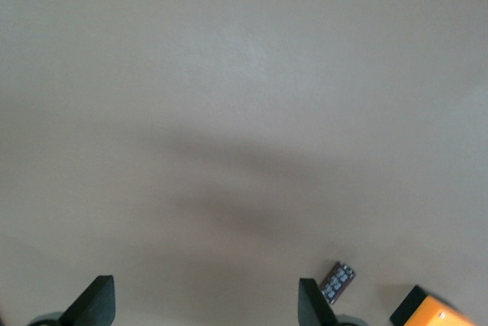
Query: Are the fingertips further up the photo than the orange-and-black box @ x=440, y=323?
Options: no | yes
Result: yes
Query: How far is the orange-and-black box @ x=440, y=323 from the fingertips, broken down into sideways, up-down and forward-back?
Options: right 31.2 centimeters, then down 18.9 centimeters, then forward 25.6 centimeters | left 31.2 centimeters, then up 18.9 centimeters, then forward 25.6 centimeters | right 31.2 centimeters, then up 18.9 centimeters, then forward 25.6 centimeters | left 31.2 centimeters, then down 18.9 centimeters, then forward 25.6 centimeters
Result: right 31.2 centimeters, then down 18.9 centimeters, then forward 25.6 centimeters
